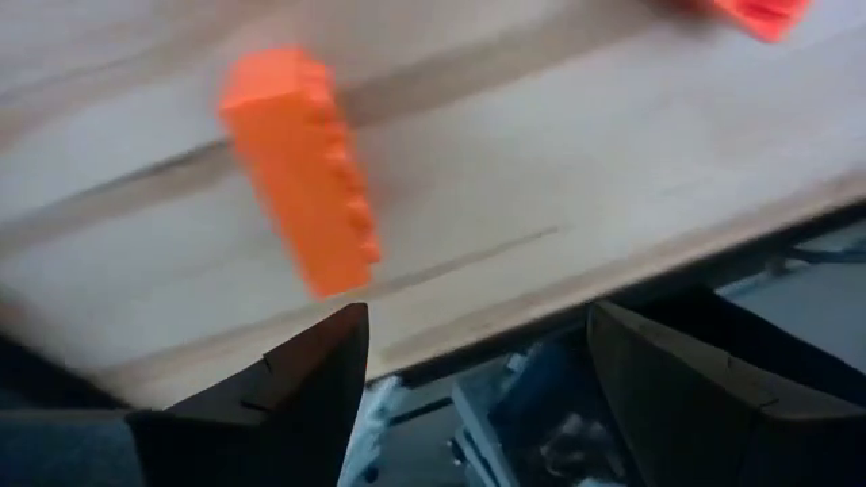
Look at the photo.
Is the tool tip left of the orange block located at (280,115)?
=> nope
